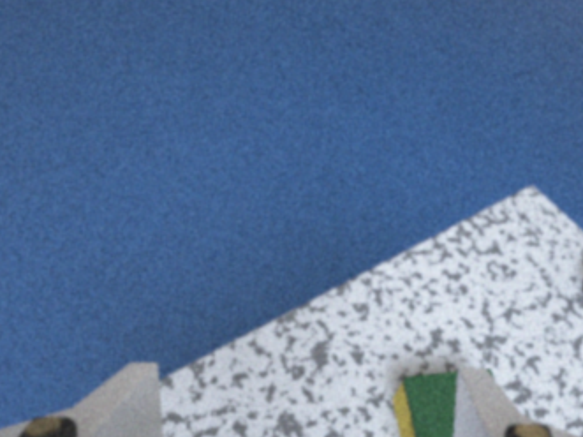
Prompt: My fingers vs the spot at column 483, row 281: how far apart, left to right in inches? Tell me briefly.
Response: Probably 4.8 in to the right.

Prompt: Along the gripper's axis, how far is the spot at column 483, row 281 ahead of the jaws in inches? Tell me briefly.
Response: Approx. 13.6 in.

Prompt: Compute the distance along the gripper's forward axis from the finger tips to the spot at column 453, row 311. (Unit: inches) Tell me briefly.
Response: Roughly 12.5 in ahead of the tips.

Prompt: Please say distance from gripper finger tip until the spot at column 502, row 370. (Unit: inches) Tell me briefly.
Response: 13.1 in in a straight line.

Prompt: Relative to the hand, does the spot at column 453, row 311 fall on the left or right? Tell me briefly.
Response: For the spot at column 453, row 311, it's right.

